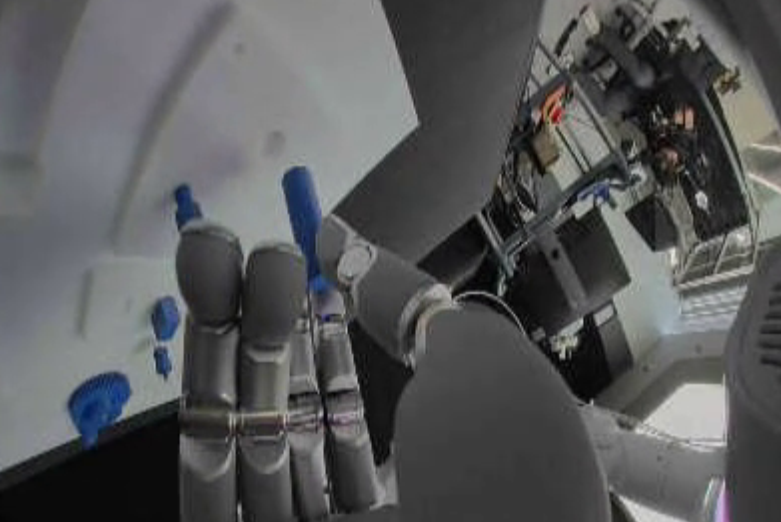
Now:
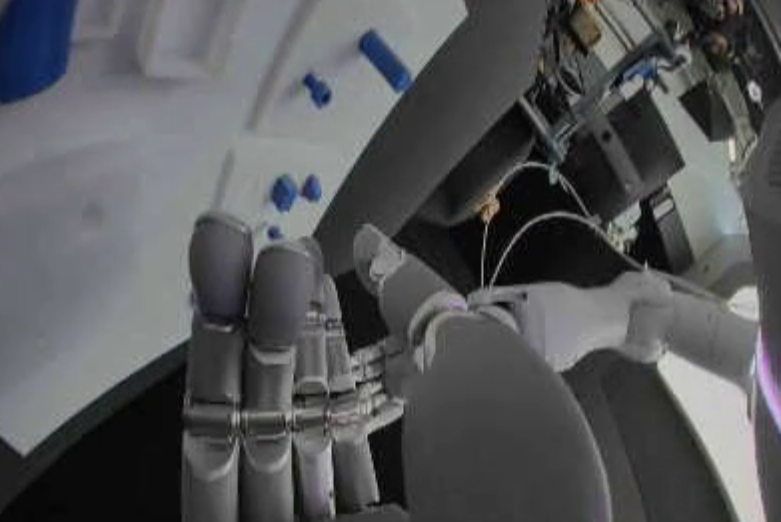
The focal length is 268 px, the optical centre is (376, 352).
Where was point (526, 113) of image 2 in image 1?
[480, 226]
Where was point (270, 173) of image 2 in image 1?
[146, 293]
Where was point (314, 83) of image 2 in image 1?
[185, 197]
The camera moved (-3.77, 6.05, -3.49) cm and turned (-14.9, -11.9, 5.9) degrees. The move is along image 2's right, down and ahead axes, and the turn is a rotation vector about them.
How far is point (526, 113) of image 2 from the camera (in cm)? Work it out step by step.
In image 1: (480, 226)
Lens distortion: too large to triangulate
Depth by eye ≈ 81.8 cm
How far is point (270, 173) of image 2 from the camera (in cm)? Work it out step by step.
In image 1: (146, 293)
Lens distortion: too large to triangulate
Depth by eye ≈ 19.0 cm
